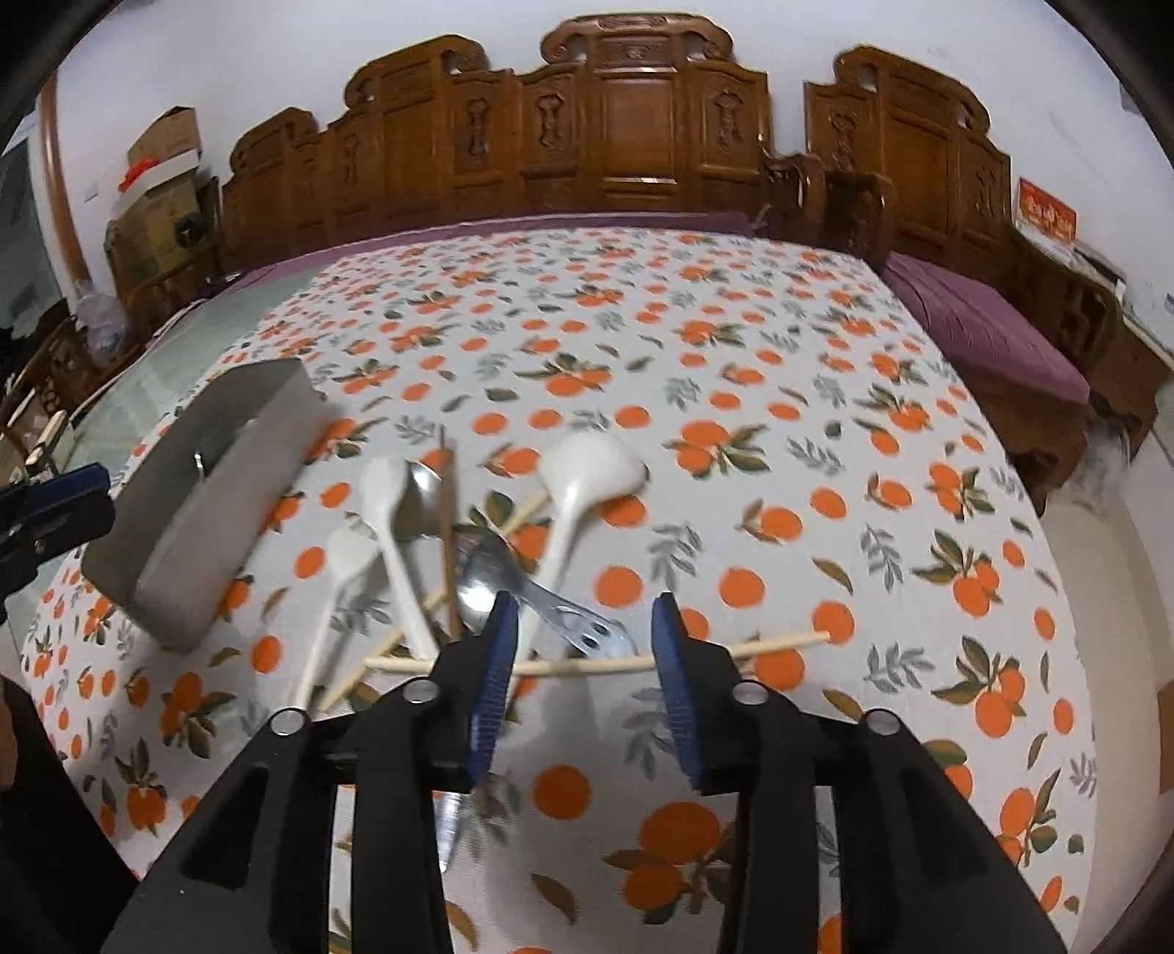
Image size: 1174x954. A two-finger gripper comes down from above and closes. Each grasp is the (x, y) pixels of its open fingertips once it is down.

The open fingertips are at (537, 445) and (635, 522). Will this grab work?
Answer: Yes

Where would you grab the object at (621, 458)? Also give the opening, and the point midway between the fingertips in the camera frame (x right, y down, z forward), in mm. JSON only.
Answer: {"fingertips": [[522, 456], [643, 519]], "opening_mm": 78, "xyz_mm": [-3, -5, 230]}

